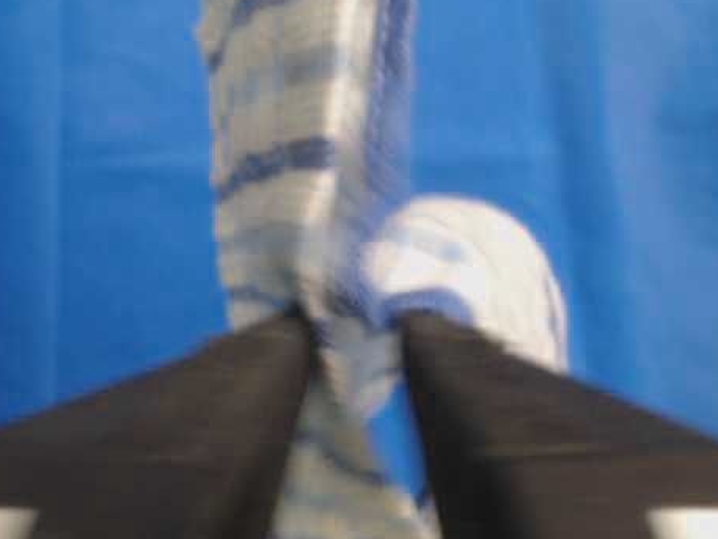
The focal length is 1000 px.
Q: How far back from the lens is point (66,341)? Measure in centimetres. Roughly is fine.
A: 53 cm
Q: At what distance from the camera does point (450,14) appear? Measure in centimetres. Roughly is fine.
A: 61 cm
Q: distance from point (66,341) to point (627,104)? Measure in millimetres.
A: 344 mm
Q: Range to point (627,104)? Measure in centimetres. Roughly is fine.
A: 58 cm
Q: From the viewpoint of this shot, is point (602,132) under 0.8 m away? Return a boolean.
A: true
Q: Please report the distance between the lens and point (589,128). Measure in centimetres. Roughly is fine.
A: 58 cm
